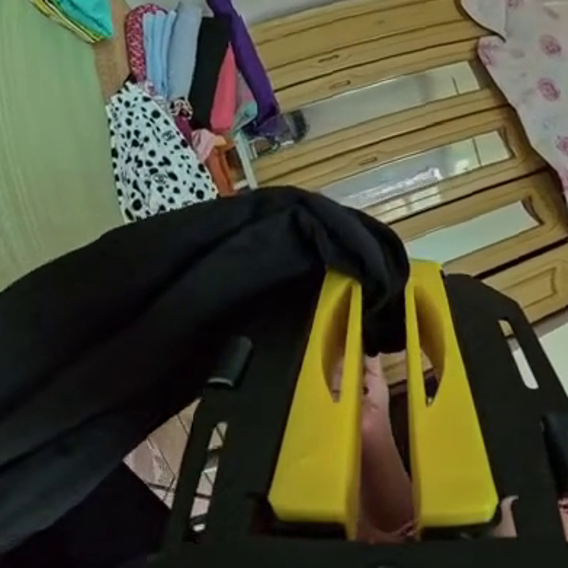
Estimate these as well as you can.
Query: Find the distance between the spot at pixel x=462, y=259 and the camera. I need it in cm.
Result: 160.3
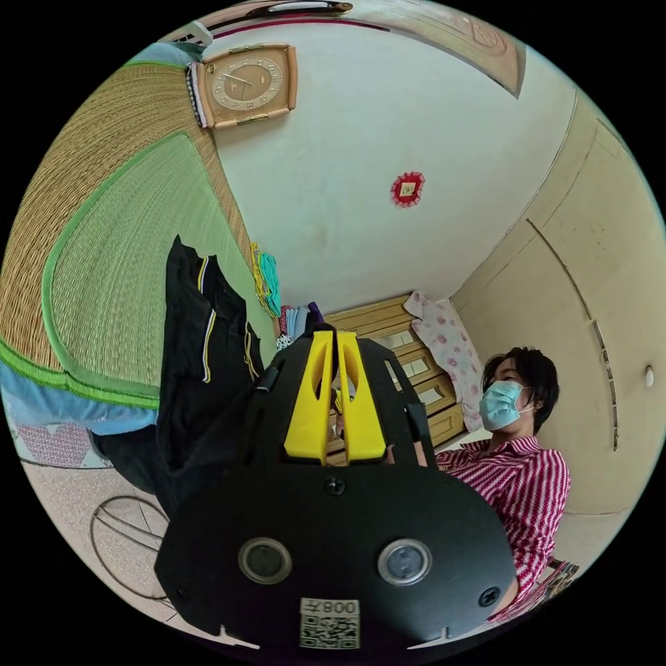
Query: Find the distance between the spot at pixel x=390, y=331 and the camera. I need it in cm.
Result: 209.8
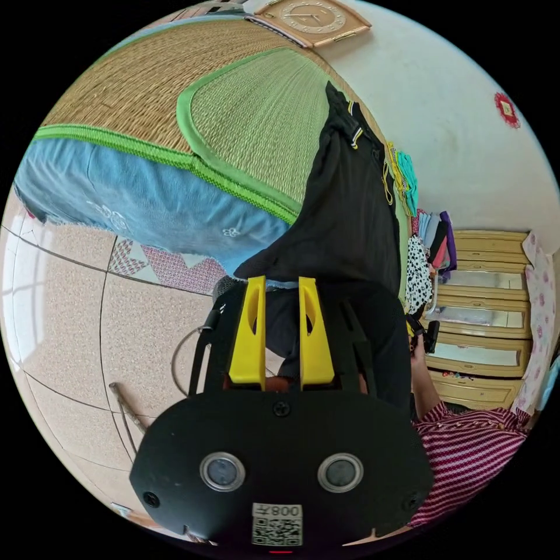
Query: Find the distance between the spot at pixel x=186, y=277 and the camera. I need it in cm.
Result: 58.9
